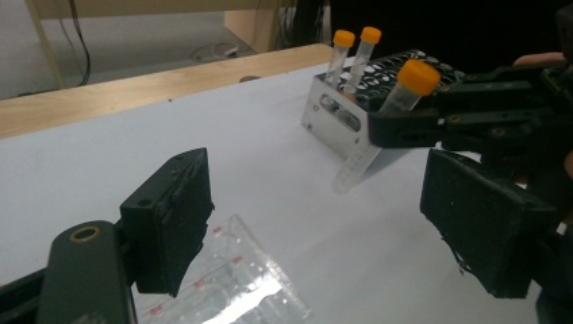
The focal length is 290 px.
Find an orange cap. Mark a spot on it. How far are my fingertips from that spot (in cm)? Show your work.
Where the fingertips would meet: at (312, 178), depth ≈ 11.2 cm
Orange cap: at (418, 76), depth ≈ 15.7 cm
Forward = object depth - fingertip depth = 15.7 - 11.2 = 4.5 cm
Right of the fingertips ≈ 6.1 cm
Down from the fingertips ≈ -5.3 cm
Total distance = sqrt(forward^2 + right^2 + down^2) = sqrt(4.5^2 + 6.1^2 + (-5.3)^2) = 9.2 cm
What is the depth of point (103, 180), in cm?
27.6
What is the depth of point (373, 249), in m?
0.28
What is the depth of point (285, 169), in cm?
33.2
